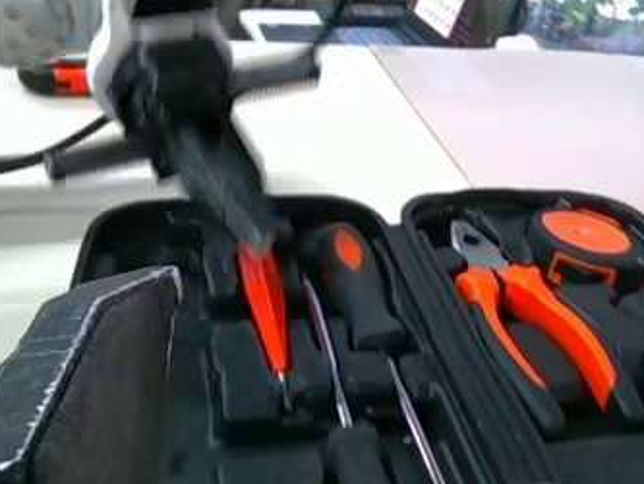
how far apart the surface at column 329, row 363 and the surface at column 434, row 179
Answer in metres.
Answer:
0.228 m.
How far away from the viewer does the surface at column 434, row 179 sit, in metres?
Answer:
0.503 m.
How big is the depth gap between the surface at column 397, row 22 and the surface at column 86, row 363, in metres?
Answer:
1.151 m.
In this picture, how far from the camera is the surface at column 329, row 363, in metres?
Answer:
0.305 m.
